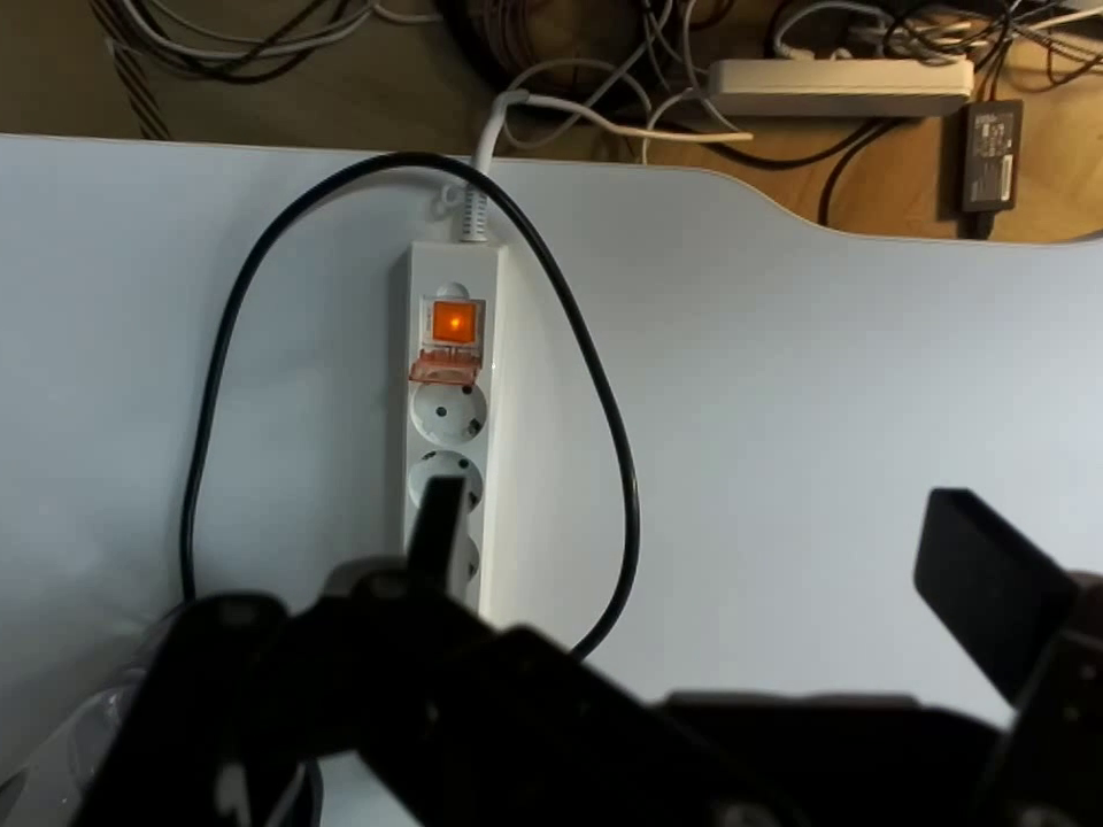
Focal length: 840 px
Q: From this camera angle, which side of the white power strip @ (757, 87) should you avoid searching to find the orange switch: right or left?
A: Right.
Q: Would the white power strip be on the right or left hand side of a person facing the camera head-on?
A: Left.
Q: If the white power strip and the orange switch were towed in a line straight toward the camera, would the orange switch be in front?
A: Yes.
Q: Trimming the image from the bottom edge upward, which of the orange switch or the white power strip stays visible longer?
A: The white power strip.
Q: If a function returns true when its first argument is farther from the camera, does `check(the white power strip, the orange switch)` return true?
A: Yes.
